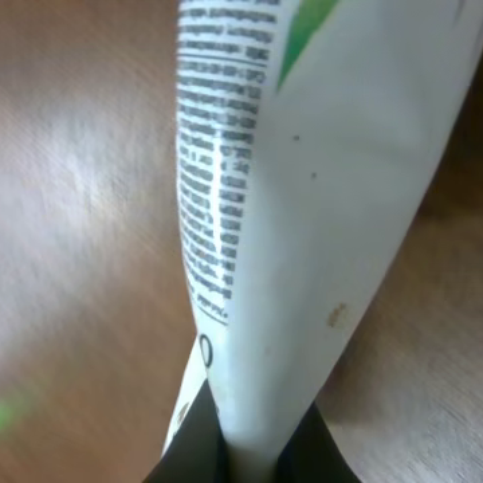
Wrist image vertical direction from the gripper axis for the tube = up
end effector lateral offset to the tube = right: 1 cm
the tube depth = 6 cm
